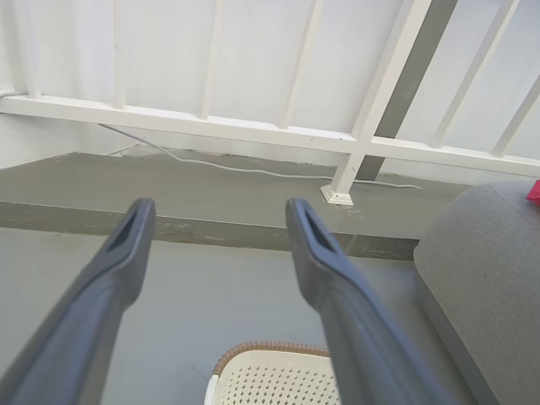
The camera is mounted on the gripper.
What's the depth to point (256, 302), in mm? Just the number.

692

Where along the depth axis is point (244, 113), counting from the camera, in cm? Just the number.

96.9

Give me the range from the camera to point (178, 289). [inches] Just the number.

26.0

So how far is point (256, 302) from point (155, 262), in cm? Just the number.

23.3

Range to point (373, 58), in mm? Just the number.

985

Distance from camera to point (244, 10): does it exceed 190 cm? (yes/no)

No

